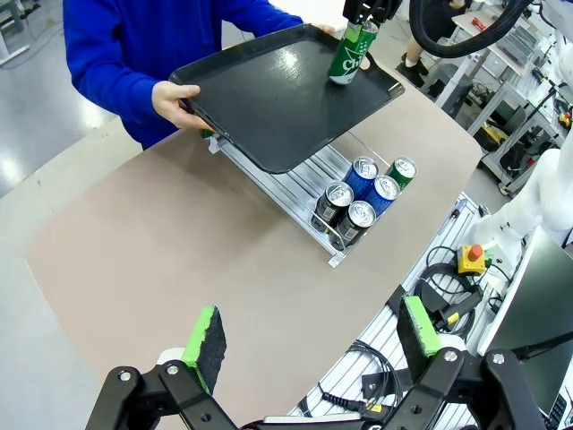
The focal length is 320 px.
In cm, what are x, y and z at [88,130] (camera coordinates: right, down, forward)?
(-123.1, -55.2, 170.4)

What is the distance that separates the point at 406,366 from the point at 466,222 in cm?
52.9

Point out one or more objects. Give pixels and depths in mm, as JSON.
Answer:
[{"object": "tray", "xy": [260, 99], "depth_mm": 549}]

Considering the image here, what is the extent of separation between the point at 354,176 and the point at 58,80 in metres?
2.44

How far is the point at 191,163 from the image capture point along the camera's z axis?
68.0 centimetres

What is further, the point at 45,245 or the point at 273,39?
the point at 273,39

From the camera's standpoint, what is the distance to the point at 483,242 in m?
0.86

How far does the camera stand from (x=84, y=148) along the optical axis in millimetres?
1637

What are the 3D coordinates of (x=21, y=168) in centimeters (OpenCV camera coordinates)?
(-161.7, -30.7, 148.7)

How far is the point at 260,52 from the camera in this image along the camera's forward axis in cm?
61.6

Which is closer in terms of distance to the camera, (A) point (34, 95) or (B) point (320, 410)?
(B) point (320, 410)

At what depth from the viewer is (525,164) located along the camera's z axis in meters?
1.98

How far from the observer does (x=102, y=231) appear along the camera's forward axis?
571 mm

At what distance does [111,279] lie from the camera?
53.6cm

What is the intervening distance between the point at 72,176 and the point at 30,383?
113.4 cm

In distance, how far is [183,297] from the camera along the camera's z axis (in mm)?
552

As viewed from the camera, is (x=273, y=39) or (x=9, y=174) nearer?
(x=273, y=39)

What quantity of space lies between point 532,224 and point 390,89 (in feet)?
1.78
